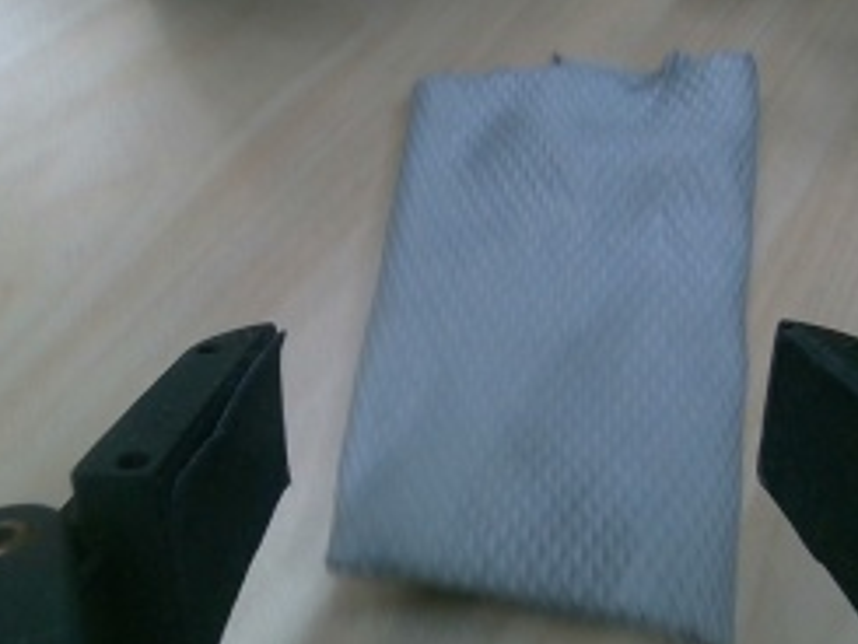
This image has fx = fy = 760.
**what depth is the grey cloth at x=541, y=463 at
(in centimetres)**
The camera is 15.1 centimetres from the grey cloth at x=541, y=463.

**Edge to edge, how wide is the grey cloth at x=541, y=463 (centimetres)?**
Best guess: 8.2 centimetres.

